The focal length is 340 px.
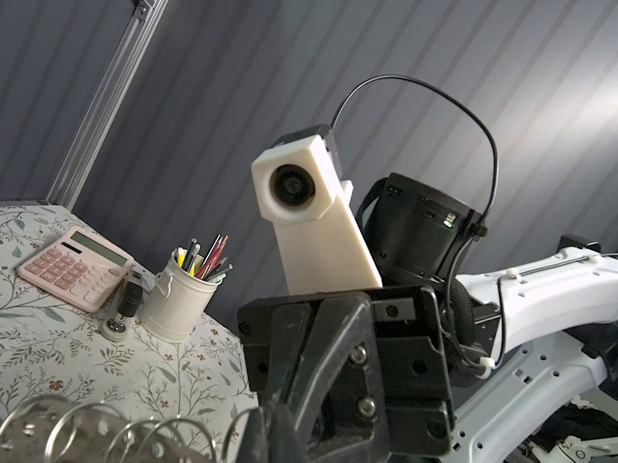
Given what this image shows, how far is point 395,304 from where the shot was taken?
172mm

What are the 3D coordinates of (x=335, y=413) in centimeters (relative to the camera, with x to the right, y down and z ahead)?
(1.1, 7.6, 15.1)

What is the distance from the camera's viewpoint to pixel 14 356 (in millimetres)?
327

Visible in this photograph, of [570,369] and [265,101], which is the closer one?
[570,369]

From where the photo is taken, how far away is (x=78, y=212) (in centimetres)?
71.2

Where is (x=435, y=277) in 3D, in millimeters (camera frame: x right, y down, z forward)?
(83, 29, 239)

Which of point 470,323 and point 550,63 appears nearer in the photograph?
point 470,323

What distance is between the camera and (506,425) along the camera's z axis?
15.47 inches

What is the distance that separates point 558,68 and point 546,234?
281 millimetres

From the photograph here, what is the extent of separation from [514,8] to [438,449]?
75.4 cm

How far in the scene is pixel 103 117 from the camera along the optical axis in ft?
2.215

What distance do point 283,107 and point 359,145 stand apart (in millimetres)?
170

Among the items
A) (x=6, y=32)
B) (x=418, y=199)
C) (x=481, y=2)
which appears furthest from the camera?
(x=481, y=2)

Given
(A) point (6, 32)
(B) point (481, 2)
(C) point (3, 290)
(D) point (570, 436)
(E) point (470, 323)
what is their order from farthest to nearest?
1. (D) point (570, 436)
2. (B) point (481, 2)
3. (A) point (6, 32)
4. (C) point (3, 290)
5. (E) point (470, 323)

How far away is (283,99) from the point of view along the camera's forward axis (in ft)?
2.235

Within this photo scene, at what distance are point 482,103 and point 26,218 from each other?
0.858 meters

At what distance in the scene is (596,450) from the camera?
3.702 ft

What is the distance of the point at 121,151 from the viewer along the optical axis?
2.290 ft

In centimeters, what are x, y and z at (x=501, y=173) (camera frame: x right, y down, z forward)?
(35.5, -10.2, 68.6)

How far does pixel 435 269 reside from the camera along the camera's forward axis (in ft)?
0.778

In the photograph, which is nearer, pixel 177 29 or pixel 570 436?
pixel 177 29

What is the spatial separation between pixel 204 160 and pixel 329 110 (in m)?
0.276

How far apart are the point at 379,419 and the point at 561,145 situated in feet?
2.340
